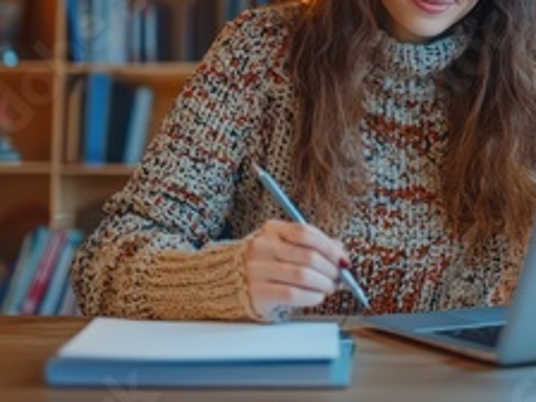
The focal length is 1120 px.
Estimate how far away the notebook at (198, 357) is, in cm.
83.3
